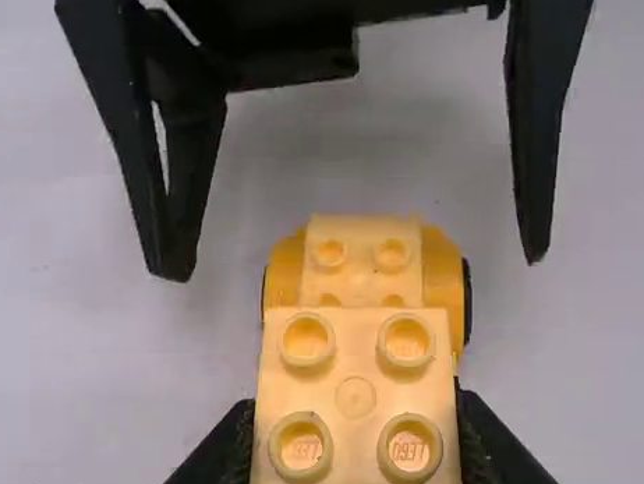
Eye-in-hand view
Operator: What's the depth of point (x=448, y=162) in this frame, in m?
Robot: 0.211m
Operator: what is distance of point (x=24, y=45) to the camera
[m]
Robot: 0.277m
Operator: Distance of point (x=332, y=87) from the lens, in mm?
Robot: 240mm
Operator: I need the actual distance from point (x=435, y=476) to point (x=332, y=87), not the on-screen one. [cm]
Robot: 19.0cm
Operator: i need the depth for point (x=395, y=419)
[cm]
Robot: 8.2cm
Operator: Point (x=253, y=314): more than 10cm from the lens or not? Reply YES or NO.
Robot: YES
